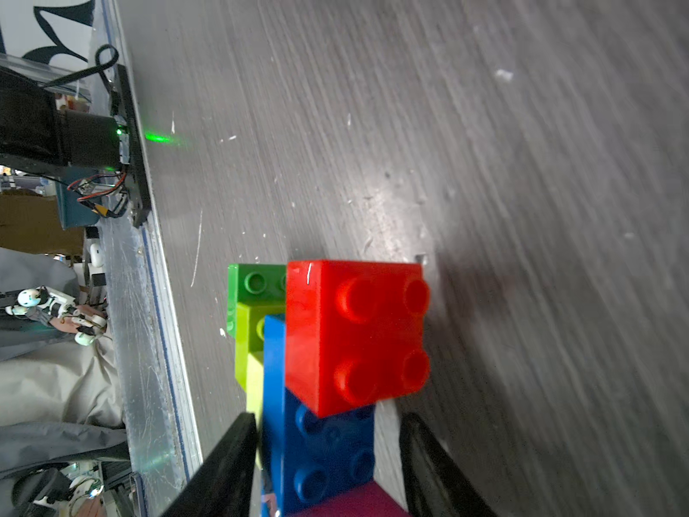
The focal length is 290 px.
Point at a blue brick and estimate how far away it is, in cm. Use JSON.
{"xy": [319, 458], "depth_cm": 7.7}
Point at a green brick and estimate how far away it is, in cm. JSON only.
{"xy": [256, 281], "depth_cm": 12.5}
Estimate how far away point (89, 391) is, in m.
0.86
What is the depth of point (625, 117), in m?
0.06
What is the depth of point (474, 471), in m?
0.10
